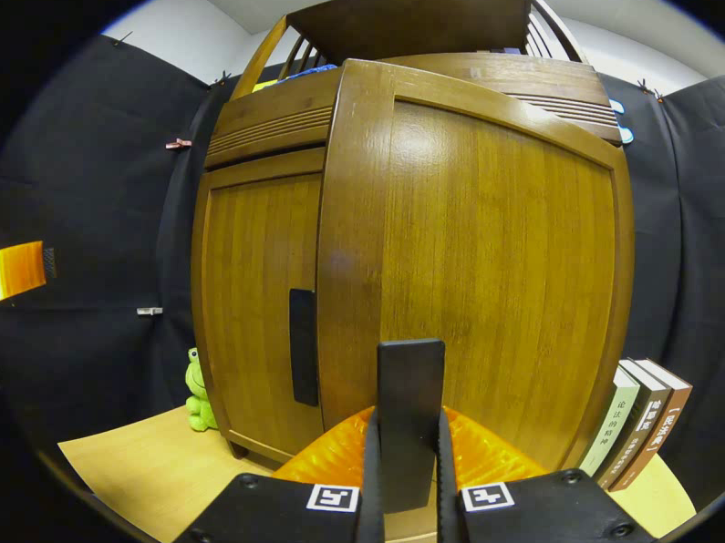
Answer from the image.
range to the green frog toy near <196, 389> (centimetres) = 52.4
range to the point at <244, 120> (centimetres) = 36.9
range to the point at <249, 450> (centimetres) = 49.1
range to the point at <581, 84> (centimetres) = 19.6
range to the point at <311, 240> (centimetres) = 32.1
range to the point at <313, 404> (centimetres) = 28.7
